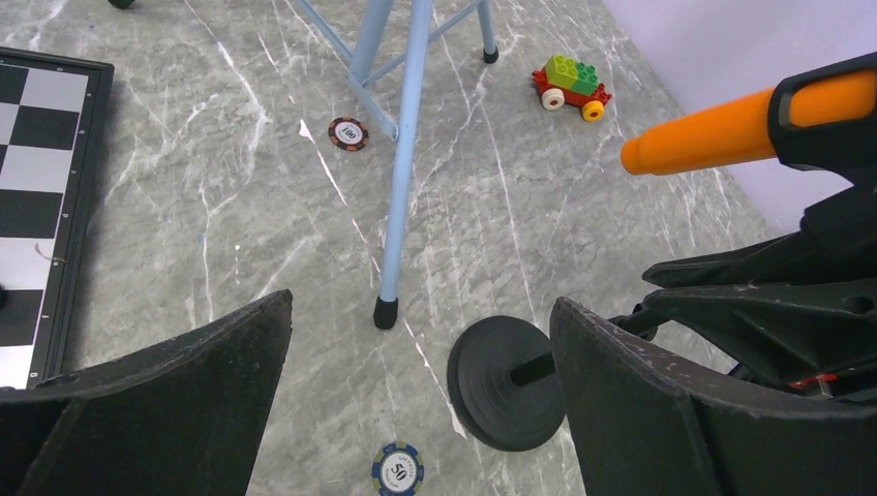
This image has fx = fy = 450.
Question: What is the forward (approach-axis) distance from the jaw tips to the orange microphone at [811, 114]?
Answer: About 7.2 centimetres.

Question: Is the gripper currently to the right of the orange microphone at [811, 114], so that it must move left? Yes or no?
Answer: No.

